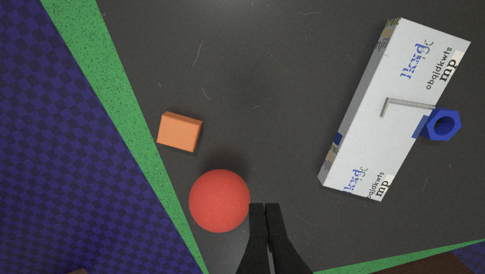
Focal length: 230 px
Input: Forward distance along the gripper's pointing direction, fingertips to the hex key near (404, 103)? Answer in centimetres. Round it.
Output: 14
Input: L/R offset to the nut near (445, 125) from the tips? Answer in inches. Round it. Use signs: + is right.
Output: 8
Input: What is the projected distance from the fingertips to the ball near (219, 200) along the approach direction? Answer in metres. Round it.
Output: 0.10
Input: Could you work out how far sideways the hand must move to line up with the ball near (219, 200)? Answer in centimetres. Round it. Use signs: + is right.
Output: -3
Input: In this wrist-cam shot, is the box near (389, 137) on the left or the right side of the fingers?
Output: right
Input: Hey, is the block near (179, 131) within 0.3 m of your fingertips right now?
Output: yes
